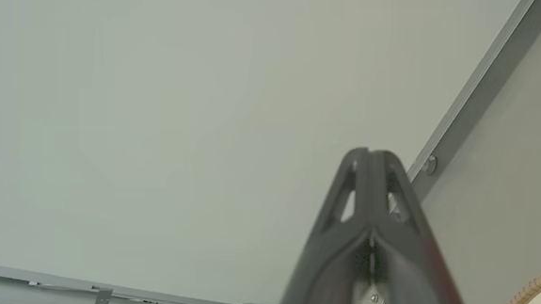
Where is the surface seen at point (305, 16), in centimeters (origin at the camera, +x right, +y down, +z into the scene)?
(4.8, -18.6, 62.9)

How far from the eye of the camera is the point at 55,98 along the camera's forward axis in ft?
2.220

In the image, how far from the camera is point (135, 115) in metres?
0.704

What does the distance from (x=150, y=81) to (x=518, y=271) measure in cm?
57.3

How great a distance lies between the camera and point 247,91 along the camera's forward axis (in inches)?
27.24

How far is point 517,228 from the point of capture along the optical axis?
61.1cm

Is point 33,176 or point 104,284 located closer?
point 33,176

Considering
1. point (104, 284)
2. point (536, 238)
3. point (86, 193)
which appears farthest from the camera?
point (104, 284)

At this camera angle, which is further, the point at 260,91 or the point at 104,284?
the point at 104,284

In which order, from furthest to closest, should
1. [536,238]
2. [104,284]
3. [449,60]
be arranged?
[104,284], [449,60], [536,238]

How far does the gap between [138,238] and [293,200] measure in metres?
0.267

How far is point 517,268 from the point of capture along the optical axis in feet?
1.964

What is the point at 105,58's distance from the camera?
65.0 cm

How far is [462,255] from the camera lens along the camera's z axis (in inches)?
28.04

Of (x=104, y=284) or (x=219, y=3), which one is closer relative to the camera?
(x=219, y=3)

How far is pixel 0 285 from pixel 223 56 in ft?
1.664

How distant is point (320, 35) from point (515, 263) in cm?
42.1

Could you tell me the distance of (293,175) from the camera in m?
0.786

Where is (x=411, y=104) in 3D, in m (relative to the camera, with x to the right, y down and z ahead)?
(0.226, -0.077, 0.716)

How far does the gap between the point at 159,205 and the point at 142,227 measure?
0.180 ft

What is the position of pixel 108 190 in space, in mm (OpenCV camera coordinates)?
(-247, 59, 780)

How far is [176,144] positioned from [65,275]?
33.3 centimetres

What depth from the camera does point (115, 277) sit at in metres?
0.890
